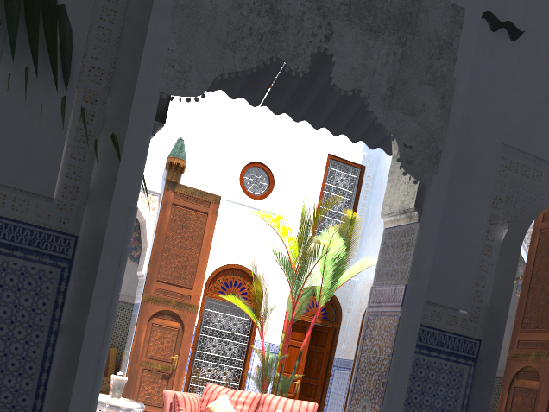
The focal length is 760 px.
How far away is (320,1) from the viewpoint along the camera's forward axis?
293cm

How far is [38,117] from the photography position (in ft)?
9.10

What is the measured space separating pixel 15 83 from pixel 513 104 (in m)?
2.13

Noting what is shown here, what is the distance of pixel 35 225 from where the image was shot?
8.93ft

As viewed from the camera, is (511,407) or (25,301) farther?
(511,407)

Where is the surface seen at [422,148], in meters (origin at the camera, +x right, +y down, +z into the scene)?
(0.57, -0.22, 3.03)

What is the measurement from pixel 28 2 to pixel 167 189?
16.1 ft

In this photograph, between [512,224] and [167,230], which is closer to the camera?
[512,224]

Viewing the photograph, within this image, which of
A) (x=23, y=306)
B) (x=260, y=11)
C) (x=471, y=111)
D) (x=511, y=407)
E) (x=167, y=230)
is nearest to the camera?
(x=23, y=306)

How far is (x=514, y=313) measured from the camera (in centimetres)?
923

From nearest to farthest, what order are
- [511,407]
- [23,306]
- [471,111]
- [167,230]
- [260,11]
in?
[23,306] → [260,11] → [471,111] → [511,407] → [167,230]

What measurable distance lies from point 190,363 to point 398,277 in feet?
16.0

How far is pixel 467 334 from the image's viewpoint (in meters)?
3.35

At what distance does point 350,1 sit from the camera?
118 inches

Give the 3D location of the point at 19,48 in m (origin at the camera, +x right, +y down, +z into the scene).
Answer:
(-0.87, -0.52, 2.78)

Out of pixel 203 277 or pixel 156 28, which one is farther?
pixel 203 277

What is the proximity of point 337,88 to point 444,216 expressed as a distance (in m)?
0.83

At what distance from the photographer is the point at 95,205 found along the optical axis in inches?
111

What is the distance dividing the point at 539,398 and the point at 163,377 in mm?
3768

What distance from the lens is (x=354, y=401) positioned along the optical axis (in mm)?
3046

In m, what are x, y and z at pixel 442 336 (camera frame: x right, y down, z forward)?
(0.75, 0.57, 3.30)

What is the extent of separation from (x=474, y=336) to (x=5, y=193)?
204cm

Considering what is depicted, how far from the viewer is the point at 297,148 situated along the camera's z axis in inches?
327
